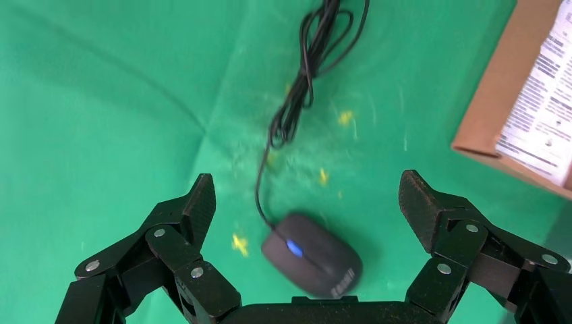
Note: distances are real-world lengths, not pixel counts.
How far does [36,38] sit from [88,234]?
0.15 metres

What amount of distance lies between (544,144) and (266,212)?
31.6 centimetres

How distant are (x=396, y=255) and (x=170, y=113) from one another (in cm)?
26.7

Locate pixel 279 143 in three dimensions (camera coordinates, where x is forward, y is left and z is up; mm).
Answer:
(256, 7, 19)

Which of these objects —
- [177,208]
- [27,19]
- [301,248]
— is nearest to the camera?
[177,208]

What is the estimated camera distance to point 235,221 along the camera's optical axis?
0.26 m

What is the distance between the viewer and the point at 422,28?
26.4cm

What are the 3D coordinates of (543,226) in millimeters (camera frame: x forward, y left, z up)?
(363, -318, -76)

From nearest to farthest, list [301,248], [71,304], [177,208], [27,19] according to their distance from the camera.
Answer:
[71,304] < [177,208] < [27,19] < [301,248]

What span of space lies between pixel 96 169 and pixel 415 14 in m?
0.30

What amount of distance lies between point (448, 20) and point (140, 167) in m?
0.30

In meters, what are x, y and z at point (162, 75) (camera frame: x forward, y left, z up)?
(0.221, 0.094, 0.067)

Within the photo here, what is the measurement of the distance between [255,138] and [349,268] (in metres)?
0.16

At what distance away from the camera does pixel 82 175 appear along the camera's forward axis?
22.4cm

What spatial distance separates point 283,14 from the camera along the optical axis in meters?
0.23

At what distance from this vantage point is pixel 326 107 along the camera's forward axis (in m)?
0.26

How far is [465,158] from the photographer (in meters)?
0.31

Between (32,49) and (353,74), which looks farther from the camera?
(353,74)

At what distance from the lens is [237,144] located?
0.814 feet

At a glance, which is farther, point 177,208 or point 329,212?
point 329,212

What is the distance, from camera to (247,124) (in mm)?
246

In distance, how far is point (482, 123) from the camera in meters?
0.28
